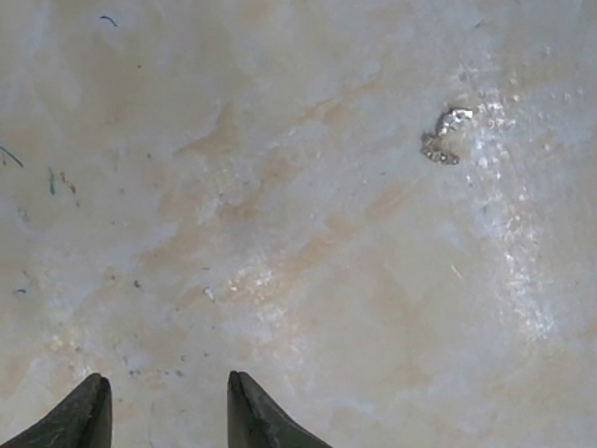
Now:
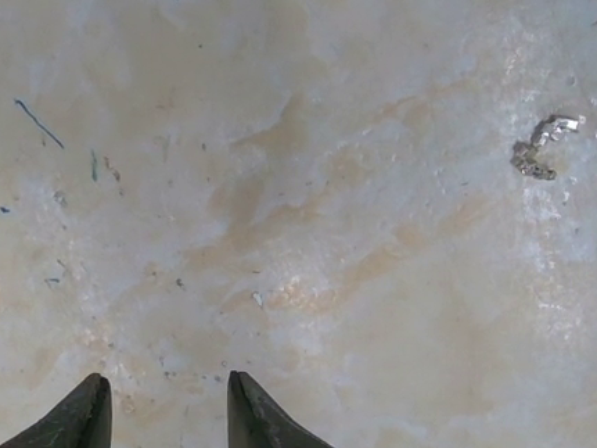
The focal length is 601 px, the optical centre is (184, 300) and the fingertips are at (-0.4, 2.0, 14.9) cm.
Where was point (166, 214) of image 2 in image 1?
[120, 220]
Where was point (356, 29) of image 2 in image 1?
[274, 43]
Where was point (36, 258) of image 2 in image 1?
[3, 271]
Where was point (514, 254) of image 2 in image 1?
[433, 234]
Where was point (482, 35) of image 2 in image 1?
[382, 42]
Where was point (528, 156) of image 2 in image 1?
[434, 144]
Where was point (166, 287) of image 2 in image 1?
[125, 289]
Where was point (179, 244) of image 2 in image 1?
[134, 248]
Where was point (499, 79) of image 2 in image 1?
[401, 79]
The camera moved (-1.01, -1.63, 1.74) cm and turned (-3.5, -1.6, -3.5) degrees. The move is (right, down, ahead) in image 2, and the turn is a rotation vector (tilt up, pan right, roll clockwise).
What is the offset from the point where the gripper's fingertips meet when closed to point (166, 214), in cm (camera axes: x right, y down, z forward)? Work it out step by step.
Same point in image 1: (120, 220)
Lens distortion: small
With the camera's turn undone = (120, 220) rotated by (3.5, 1.6, 3.5) degrees = (143, 179)
Disparity in y = 179 − 214 = -35 px
Pixels from centre = 179 − 300 = -121 px
Depth = (focal length × move down − pixels from centre × move ahead) / disparity = (601 × (-1.63) − (-121) × 1.74) / (-35) = (-979.63 − (-210.54)) / (-35) = -769.09 / (-35) = 22.0 cm
Right of the camera = (x − centre x) × depth / focal length = (166 − 184) × 22.0 / 601 = -0.7 cm
Down from the camera = (y − centre y) × depth / focal length = (214 − 300) × 22.0 / 601 = -3.1 cm
From the fingertips = (right, down, depth) − fingertips = (-0.7, -3.1, 22.0) − (-0.4, 2.0, 14.9) = (-0.3, -5.1, 7.1) cm
If I closed now, would that point be between the fingertips? no
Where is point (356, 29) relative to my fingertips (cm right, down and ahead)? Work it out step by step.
Same point in image 1: (274, 43)
Lens distortion: small
With the camera's turn undone = (274, 43) rotated by (3.5, 1.6, 3.5) degrees = (311, 4)
Disparity in x = 311 − 356 = -45 px
Pixels from centre = 311 − 184 = 127 px
Depth = (focal length × move right − pixels from centre × move ahead) / disparity = (601 × (-1.01) − 127 × 1.74) / (-45) = (-607.01 − 220.98) / (-45) = -827.99 / (-45) = 18.4 cm
Right of the camera = (x − centre x) × depth / focal length = (356 − 184) × 18.4 / 601 = 5.3 cm
Down from the camera = (y − centre y) × depth / focal length = (29 − 300) × 18.4 / 601 = -8.3 cm
From the fingertips = (right, down, depth) − fingertips = (5.3, -8.3, 18.4) − (-0.4, 2.0, 14.9) = (5.7, -10.3, 3.5) cm
If I closed now, would that point be between the fingertips? no
